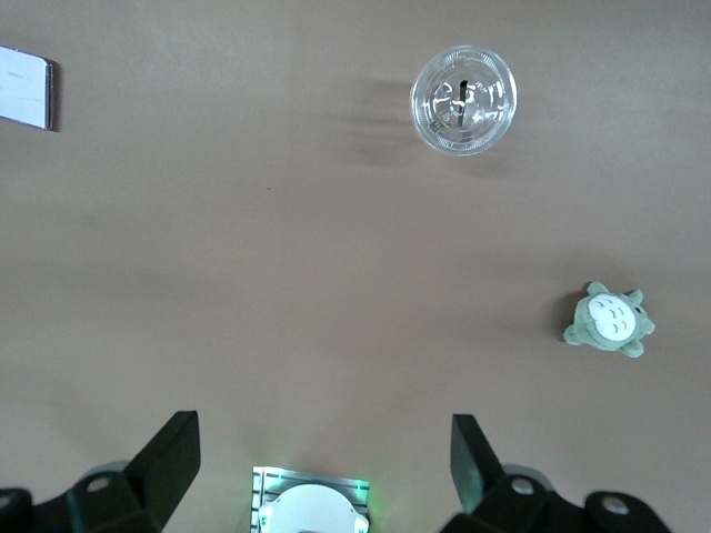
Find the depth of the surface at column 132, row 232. 60.6cm.
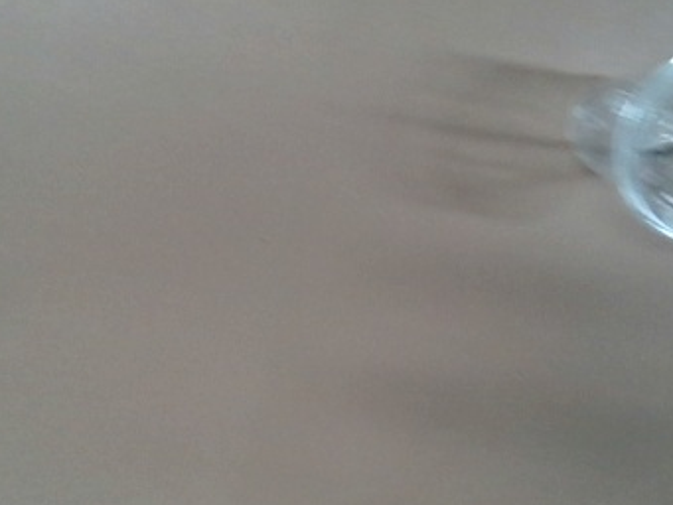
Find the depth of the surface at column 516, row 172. 53.2cm.
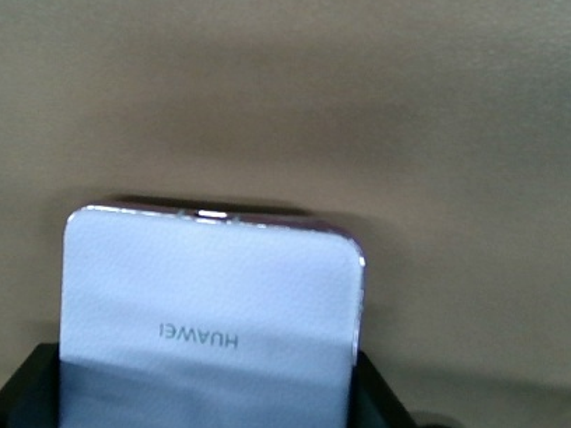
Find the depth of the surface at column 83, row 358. 13.6cm.
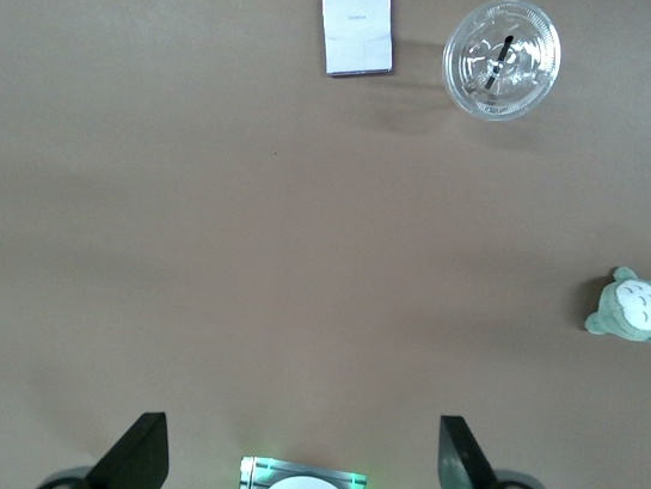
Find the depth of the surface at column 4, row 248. 64.9cm.
